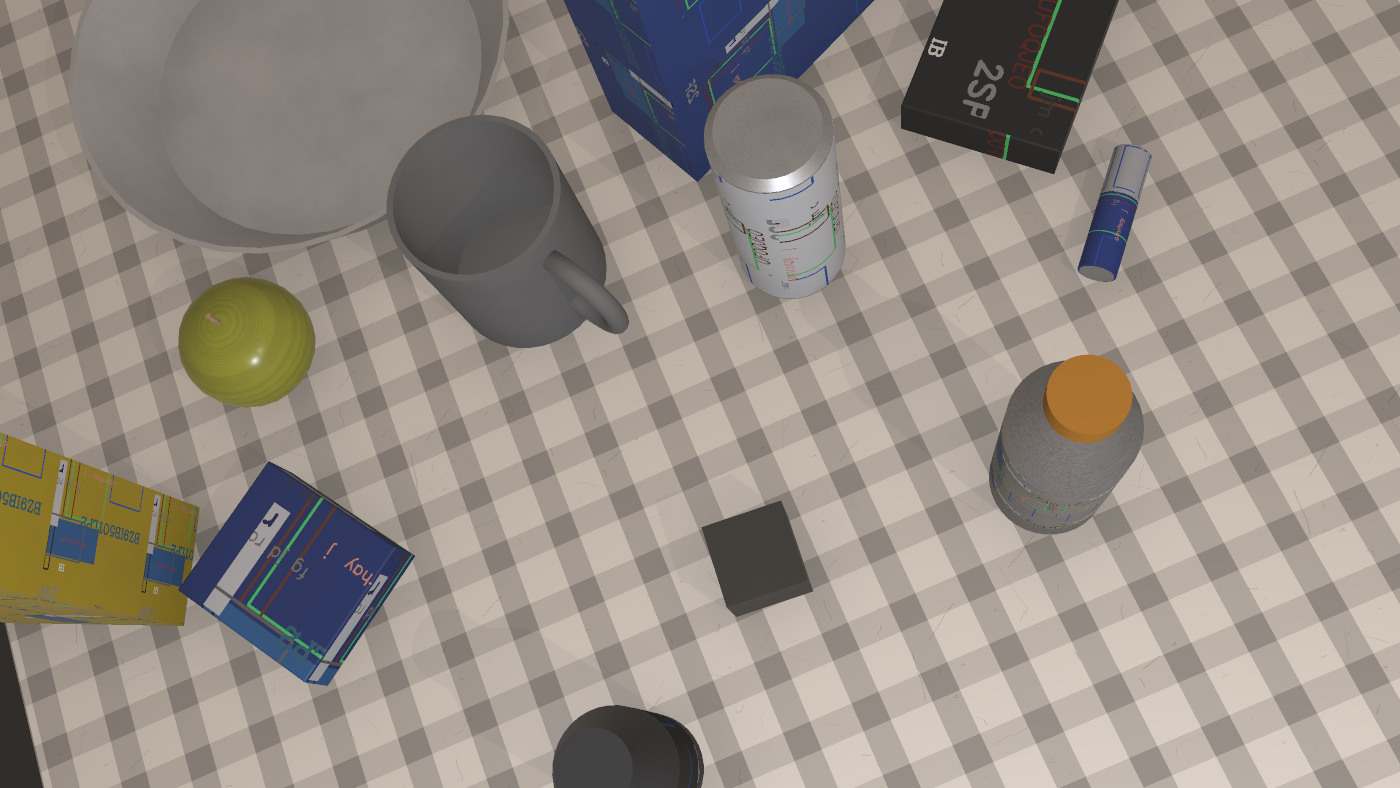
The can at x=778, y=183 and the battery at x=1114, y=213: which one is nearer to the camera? the can
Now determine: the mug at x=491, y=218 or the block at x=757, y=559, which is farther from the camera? the mug
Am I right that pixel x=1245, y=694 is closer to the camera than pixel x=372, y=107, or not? yes
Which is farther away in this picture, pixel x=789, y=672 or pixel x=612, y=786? pixel x=789, y=672
